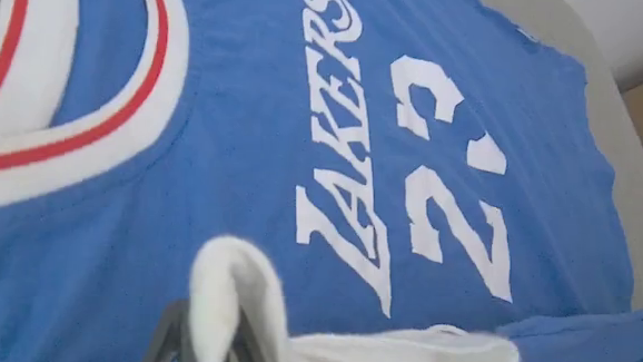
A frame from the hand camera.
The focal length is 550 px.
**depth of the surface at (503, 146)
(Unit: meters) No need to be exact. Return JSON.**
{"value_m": 0.38}

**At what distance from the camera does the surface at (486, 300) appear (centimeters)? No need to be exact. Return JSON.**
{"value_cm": 31}

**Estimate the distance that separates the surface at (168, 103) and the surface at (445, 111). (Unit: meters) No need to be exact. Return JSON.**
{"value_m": 0.19}

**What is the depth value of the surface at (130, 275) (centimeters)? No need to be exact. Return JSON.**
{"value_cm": 17}

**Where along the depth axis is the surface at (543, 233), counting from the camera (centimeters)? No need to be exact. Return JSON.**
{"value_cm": 37}

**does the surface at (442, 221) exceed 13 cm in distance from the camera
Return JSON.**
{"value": true}

